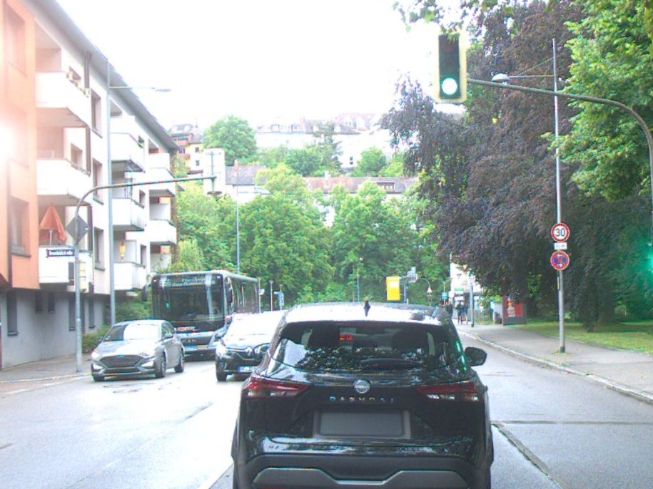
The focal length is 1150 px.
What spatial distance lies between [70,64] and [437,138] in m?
23.1

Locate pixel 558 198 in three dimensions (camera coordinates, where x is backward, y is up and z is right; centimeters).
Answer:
(-4419, 169, 895)

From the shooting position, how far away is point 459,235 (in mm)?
62802

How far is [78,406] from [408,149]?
145 ft

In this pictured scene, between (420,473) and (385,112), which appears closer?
(420,473)

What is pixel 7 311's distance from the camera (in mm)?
35951

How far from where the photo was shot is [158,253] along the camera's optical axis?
69.6 meters

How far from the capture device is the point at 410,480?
23.9 feet

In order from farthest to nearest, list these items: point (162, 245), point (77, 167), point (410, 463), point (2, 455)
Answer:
point (162, 245)
point (77, 167)
point (2, 455)
point (410, 463)

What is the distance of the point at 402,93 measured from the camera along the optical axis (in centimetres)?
6267

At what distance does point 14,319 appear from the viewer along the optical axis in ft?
123

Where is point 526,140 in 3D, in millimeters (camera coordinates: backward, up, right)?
(-50379, 4385, 8773)

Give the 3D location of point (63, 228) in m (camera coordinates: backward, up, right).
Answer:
(-39.25, 0.50, -8.79)

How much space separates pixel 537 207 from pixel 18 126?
19.1 metres

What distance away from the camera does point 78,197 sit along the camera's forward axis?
40459 millimetres

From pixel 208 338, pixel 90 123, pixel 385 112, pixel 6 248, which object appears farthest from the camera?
pixel 385 112

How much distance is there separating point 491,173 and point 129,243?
17482 mm

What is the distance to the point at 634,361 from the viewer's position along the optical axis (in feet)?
99.4

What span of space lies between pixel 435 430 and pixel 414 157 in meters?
58.0

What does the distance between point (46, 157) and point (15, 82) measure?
22.4 ft

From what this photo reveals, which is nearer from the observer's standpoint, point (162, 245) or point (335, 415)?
point (335, 415)

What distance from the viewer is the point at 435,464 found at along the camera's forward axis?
7.29m
